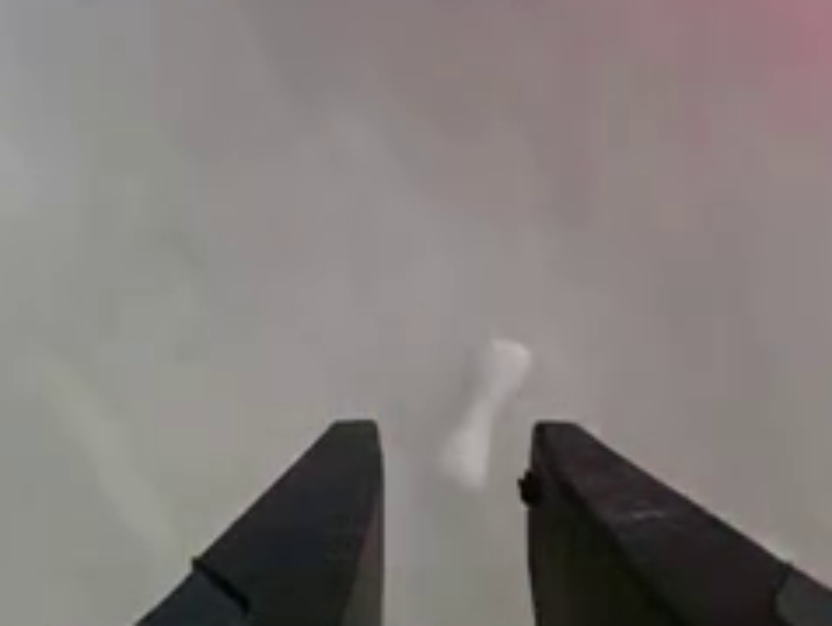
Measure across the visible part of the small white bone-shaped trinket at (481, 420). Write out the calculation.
Physical size ≈ 2.5 cm
Edges: (458, 480), (513, 340)
Apparent size = √((513 − 458)² + (480 − 340)²) = 150 px
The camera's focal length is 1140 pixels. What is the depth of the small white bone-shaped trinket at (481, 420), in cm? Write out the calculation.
Distance from the camera = focal length × physical size ÷ apparent size = 1140 × 2.5 ÷ 150 = 19.0 cm
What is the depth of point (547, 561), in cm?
9.7
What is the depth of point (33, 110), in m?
0.213
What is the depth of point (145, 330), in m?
0.200
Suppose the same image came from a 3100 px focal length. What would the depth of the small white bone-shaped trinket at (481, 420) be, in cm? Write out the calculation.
Distance from the camera = focal length × physical size ÷ apparent size = 3100 × 2.5 ÷ 150 = 51.7 cm
